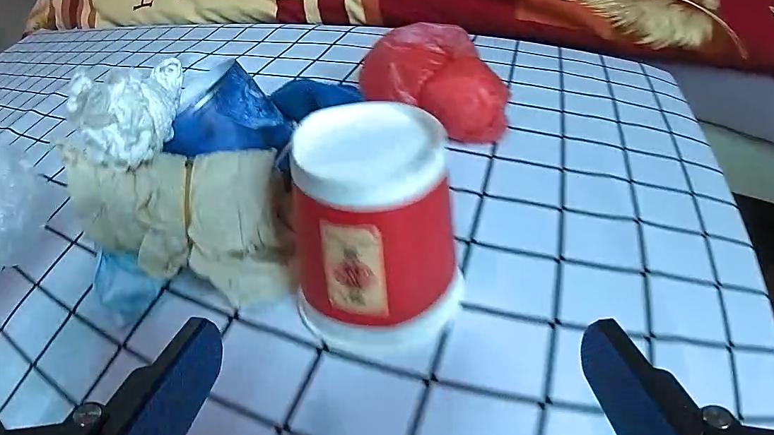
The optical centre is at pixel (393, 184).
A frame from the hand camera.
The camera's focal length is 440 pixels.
Query: Provide the 3D position vector of the red paper cup in the camera's frame, axes x right, y down, z forward, in cm.
Result: (-0.8, 0.7, 13.0)
Query: What are the camera-frame x, y, z coordinates of the white tissue ball, in cm? The axes are x right, y down, z forward.
Result: (-11.1, -3.4, 14.9)
Query: How many cm is the light blue mask from the camera along each axis? The axes are x right, y down, z forward; give signed x, y, z.
Result: (-12.7, 3.9, 16.8)
